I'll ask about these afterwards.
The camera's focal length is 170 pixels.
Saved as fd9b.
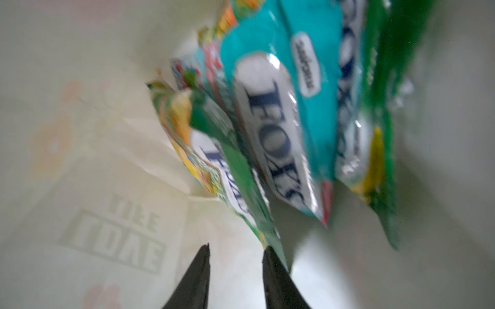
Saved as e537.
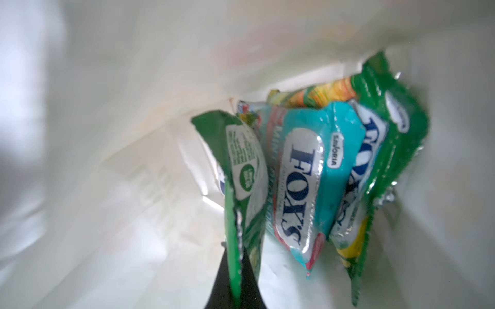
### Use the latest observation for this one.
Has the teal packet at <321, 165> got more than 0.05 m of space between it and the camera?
Yep.

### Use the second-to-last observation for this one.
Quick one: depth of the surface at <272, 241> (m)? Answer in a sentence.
The depth of the surface at <272, 241> is 0.098 m.

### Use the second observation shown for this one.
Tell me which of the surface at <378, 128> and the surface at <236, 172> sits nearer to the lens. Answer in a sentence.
Of the surface at <378, 128> and the surface at <236, 172>, the lower depth value goes to the surface at <236, 172>.

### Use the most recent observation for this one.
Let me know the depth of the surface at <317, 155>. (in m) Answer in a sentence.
Seen from the camera, the surface at <317, 155> lies at a depth of 0.109 m.

